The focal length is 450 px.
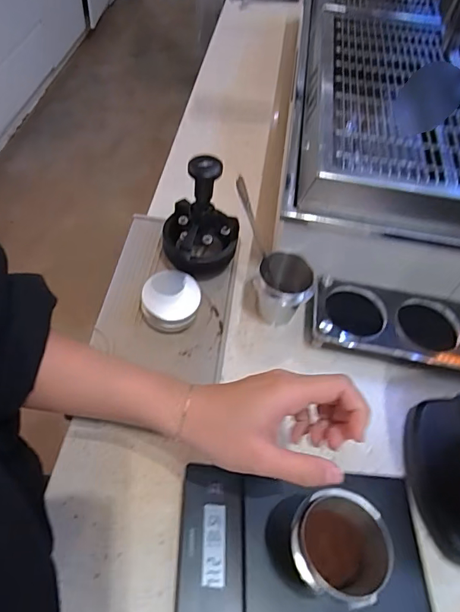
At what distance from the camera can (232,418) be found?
0.978 feet

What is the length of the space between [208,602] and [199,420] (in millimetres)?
161

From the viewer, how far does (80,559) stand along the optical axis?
377 mm

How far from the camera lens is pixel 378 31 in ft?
1.838

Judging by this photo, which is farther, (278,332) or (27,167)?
(27,167)

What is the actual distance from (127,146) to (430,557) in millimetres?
1689

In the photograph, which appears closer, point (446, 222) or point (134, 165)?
point (446, 222)

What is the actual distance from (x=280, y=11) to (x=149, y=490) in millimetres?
958

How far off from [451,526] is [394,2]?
64.3cm

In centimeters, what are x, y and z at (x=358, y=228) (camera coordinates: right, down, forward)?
(12.4, -7.9, 45.2)

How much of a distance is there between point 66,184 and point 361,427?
167.5cm

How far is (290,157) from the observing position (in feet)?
1.693

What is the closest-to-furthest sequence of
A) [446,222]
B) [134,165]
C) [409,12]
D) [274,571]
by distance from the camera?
[274,571], [446,222], [409,12], [134,165]

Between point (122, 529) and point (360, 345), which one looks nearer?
point (122, 529)

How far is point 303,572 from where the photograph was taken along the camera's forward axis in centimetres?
32.2

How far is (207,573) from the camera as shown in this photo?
37.6cm

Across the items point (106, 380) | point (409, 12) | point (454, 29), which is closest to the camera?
point (106, 380)

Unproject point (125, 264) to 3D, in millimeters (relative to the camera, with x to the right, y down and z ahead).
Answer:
(-134, -54, 553)

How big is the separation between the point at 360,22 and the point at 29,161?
1511 mm

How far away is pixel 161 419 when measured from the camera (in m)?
0.314

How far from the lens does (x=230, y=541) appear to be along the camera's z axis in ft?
1.272

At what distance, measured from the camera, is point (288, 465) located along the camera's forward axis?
0.289 m

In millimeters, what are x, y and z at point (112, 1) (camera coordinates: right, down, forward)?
(-647, -1674, 2240)
